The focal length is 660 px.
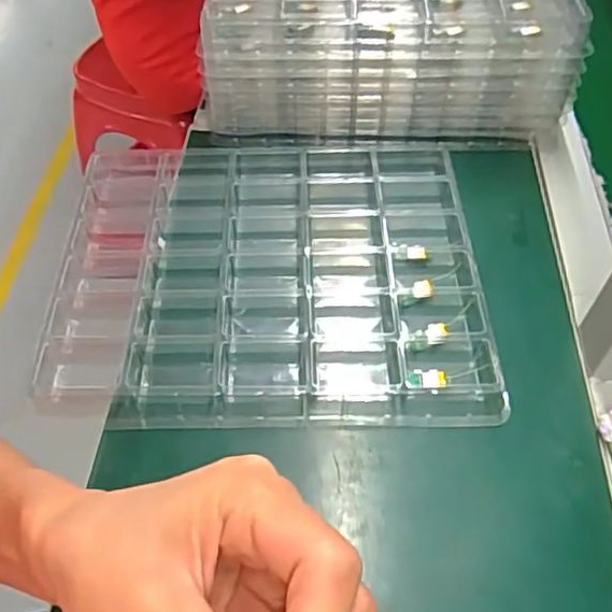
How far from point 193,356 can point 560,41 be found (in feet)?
1.179

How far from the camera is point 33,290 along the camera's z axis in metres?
1.480

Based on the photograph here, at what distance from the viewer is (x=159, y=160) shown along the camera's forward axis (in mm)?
541

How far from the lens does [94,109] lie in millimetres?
1146

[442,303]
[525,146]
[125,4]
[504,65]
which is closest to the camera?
[442,303]

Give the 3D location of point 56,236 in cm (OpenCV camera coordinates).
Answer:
(-55.1, -15.4, 141.9)

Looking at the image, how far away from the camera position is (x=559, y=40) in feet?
1.647

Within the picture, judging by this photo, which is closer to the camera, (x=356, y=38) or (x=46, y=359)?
(x=46, y=359)

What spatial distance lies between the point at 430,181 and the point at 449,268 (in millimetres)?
77

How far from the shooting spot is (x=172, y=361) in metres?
0.437

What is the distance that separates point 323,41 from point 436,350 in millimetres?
252

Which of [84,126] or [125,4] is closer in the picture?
[125,4]

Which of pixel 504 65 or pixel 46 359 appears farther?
pixel 504 65

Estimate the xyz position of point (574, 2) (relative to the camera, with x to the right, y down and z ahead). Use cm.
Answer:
(20.1, -22.8, 50.3)

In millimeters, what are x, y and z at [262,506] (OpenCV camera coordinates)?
(-12, 56, 186)

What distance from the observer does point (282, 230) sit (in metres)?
0.507

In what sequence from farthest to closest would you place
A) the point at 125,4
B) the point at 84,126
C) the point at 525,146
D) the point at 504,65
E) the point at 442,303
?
the point at 84,126 → the point at 125,4 → the point at 525,146 → the point at 504,65 → the point at 442,303

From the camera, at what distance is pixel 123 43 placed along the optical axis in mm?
984

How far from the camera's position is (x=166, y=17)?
0.884 metres

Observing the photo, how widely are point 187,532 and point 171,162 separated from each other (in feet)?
1.330

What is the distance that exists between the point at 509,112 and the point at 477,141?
0.036 meters

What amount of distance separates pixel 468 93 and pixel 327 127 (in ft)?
0.381

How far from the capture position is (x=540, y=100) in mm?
535
